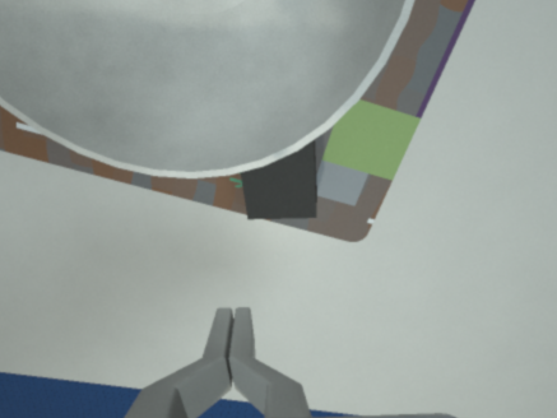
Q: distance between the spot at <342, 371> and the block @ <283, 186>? That's roughly 196 millimeters.
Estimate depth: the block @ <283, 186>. It's 230 millimeters away.
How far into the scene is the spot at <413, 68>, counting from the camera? The camera is 219 millimeters from the spot at <413, 68>.
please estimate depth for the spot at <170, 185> 269 millimeters, roughly.
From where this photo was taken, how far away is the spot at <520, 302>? Approximately 296 millimeters.
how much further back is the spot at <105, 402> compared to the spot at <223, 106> That's about 1566 millimeters.
